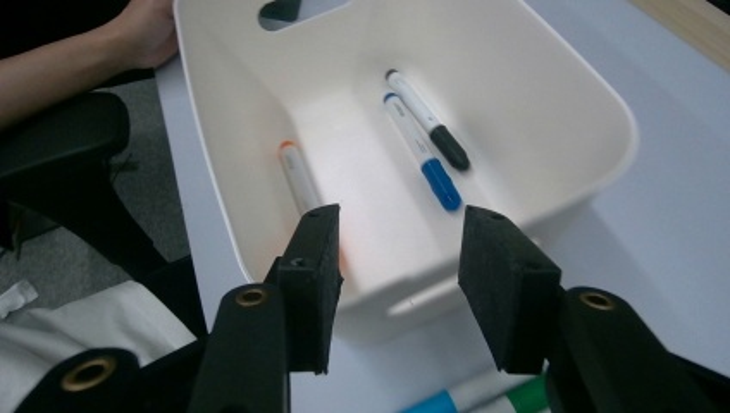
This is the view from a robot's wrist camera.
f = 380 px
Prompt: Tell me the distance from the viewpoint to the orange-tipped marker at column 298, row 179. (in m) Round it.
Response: Roughly 0.32 m from the viewpoint.

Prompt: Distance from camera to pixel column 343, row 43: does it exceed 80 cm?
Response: Nope

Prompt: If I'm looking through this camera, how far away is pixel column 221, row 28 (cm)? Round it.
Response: Close to 28 cm.

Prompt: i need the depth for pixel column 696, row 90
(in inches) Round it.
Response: Close to 13 in.

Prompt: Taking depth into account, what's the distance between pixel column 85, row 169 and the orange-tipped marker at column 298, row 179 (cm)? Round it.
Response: Straight line: 26 cm.

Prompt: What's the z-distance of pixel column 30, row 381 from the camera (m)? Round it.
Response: 0.29 m from the camera.

